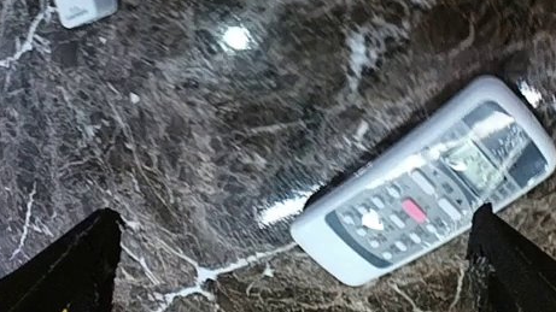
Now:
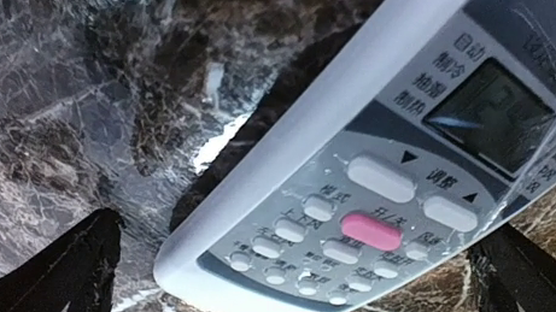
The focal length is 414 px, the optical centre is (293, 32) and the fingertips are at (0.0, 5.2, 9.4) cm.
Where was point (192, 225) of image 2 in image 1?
[331, 195]
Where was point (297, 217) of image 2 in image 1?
[383, 194]
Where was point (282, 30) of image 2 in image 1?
[397, 114]
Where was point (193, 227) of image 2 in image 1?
[331, 195]
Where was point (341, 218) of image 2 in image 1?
[402, 200]
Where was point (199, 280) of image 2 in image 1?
[320, 229]
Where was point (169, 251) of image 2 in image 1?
[309, 211]
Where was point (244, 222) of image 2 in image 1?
[358, 194]
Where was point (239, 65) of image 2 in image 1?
[375, 125]
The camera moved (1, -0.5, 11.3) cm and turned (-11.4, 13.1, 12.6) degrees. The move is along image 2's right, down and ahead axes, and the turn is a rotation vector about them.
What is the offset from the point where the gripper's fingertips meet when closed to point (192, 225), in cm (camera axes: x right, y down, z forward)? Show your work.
In image 1: (331, 195)
Lens distortion: large, but it mostly cancels out here
With the camera's turn undone = (331, 195) rotated by (11.4, -13.1, -12.6) degrees = (261, 104)
Parallax in y = 104 − 225 = -121 px
Pixels from centre = 104 − 32 = 72 px
Depth = (focal length × move down − pixels from centre × move ahead) / parallax = (414 × (-0.5) − 72 × 11.3) / (-121) = (-207 − 813.6) / (-121) = -1020.6 / (-121) = 8.4 cm
Right of the camera ≈ -2.3 cm
Down from the camera ≈ 4.4 cm
From the fingertips = (right, down, depth) − fingertips = (-2.3, 4.4, 8.4) − (0.0, 5.2, 9.4) = (-2.3, -0.8, -1.0) cm
Is that point where the fingertips would close? maybe
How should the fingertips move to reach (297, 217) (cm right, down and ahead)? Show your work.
In image 1: (383, 194)
Lens distortion: too large to triangulate
Depth by eye ≈ 7.6 cm
Right of the camera ≈ 0.1 cm
Down from the camera ≈ 3.7 cm
From the fingertips = (right, down, depth) − fingertips = (0.1, 3.7, 7.6) − (0.0, 5.2, 9.4) = (0.1, -1.5, -1.8) cm
Is that point where the fingertips would close? no
